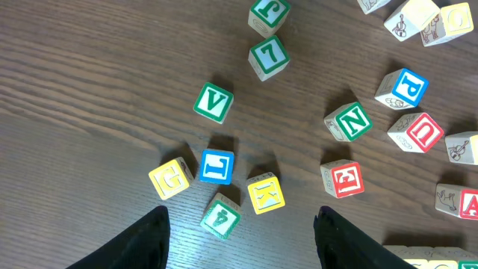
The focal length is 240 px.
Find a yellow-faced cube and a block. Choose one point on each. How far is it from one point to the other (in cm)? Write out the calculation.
Yellow-faced cube: at (172, 176), depth ≈ 23.2 cm
Block: at (269, 59), depth ≈ 23.6 cm
Offset across the image ≈ 14.7 cm
Depth offset = 23.6 - 23.2 = 0.4 cm
Straight-line distance = sqrt(offset across the image^2 + depth offset^2) = sqrt(14.7^2 + 0.4^2) = 14.7 cm
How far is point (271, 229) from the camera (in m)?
0.264
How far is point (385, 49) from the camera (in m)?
0.270
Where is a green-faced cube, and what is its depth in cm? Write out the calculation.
Location: (349, 123)
Edges: (332, 133), (364, 112)
Apparent size = sqrt((364 - 332)^2 + (133 - 112)^2) = 38 px
Real size ≈ 3.8 cm
Distance from the camera = focal length * real size / apparent size = 240 * 3.8 / 38 = 24.0 cm
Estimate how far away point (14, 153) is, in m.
0.256
